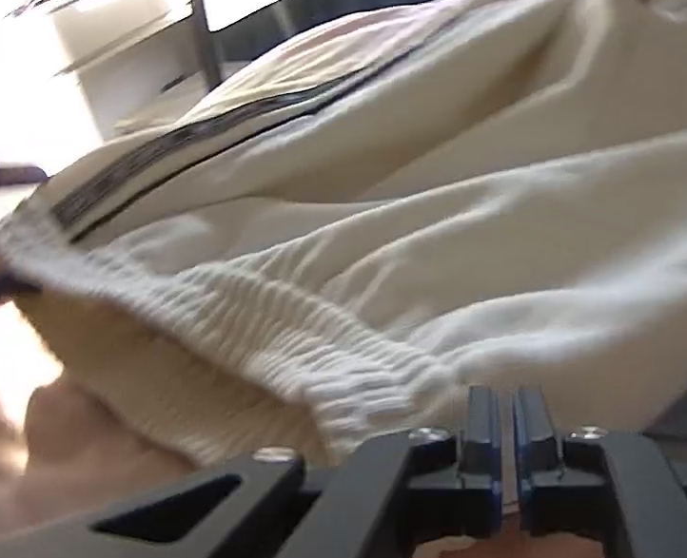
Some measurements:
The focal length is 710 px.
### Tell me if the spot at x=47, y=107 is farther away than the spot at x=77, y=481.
yep

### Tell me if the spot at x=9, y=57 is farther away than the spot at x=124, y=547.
yep

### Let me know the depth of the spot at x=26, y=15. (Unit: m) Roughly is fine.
1.2 m

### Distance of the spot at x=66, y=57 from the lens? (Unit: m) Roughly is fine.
1.3 m

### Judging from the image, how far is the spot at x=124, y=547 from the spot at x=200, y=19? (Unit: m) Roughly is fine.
1.4 m

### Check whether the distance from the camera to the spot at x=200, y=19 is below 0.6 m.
nope

